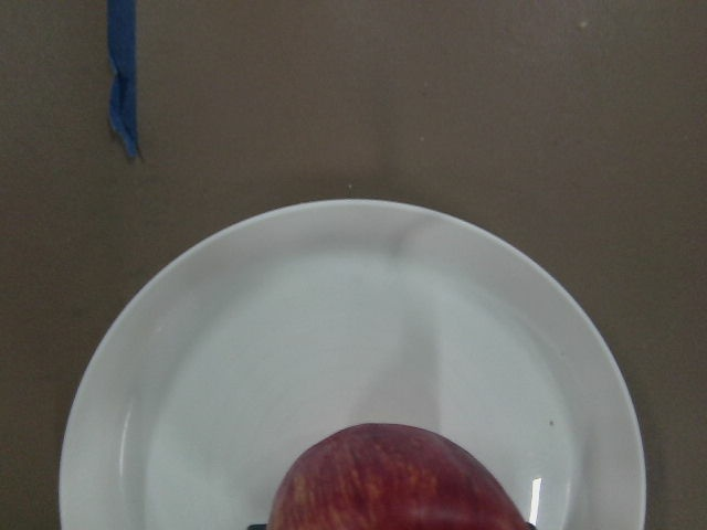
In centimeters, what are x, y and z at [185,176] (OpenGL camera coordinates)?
(-5.9, 3.2, -17.8)

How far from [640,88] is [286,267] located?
13.8 centimetres

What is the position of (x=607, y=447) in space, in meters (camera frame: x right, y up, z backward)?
(0.084, -0.060, -0.170)

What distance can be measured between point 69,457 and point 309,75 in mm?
149

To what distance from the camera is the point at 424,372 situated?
0.18 m

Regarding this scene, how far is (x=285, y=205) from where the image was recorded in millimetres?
179

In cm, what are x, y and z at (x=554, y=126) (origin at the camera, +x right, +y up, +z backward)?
(7.0, 5.0, -18.0)

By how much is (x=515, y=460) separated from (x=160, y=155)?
0.16m

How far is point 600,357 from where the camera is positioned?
16.6cm

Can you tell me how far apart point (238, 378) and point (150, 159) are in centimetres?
8.1

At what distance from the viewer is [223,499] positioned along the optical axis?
0.574 feet

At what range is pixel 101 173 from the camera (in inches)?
6.99

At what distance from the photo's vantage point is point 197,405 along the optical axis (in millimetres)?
175

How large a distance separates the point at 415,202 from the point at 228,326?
7.7 centimetres

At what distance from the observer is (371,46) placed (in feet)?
0.58

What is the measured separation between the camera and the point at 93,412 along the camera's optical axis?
6.51 inches

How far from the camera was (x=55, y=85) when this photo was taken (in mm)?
177

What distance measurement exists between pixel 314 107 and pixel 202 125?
0.128ft
